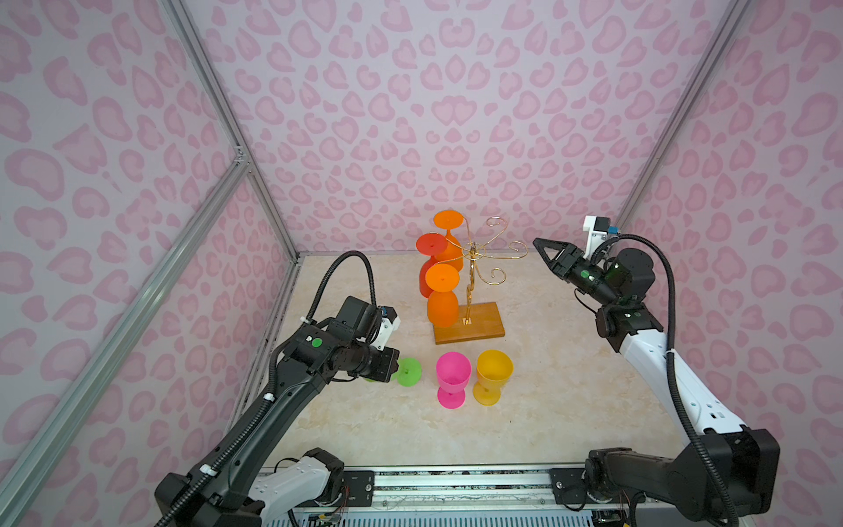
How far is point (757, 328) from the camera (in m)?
0.703
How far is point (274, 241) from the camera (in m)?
1.150
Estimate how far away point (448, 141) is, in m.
0.949
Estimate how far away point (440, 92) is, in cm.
85.3
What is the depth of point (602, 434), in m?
0.831
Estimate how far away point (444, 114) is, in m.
0.896
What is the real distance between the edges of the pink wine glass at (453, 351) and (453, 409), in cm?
19.4
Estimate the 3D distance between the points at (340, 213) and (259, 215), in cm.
25.0
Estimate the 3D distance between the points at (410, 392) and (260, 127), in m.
0.832
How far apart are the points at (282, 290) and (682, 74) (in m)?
1.333
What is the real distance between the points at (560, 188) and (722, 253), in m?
0.461
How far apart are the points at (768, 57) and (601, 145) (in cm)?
35.0
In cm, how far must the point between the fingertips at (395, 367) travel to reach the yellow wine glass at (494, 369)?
25.8
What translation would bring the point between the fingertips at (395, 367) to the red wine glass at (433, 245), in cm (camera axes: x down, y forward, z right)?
-27.8, 4.6, 8.3
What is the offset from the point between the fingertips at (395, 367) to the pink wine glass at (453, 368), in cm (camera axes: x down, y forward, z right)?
2.6, 8.8, 13.4
